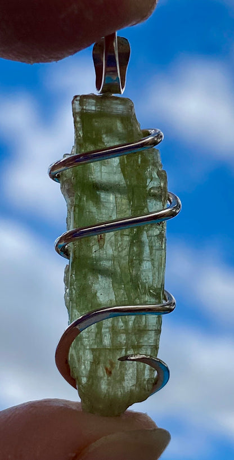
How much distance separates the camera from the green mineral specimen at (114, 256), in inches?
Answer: ~4.1 in
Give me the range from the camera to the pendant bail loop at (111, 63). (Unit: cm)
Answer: ~10.5 cm
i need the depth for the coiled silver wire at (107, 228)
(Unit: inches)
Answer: ~4.0 in
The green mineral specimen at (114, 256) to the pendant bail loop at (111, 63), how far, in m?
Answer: ~0.023 m
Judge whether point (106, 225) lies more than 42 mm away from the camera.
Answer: Yes
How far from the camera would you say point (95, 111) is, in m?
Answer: ~0.105 m
